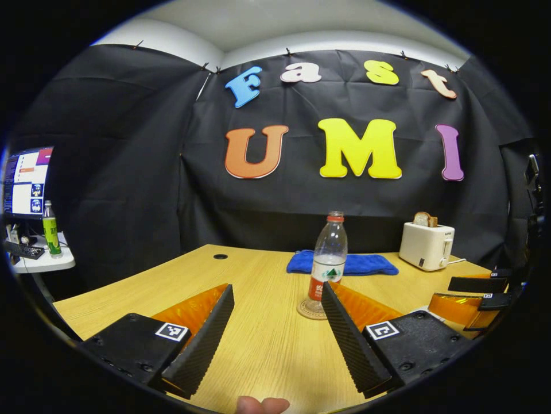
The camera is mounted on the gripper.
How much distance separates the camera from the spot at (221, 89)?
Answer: Roughly 86.3 centimetres
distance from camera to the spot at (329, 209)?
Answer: Roughly 64.5 centimetres
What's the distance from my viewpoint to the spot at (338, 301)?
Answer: Roughly 10.3 centimetres
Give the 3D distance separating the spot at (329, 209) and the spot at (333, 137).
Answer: Roughly 32.3 centimetres
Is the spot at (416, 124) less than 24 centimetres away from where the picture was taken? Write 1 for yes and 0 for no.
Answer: 0
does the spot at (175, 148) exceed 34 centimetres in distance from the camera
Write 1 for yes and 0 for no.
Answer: 1
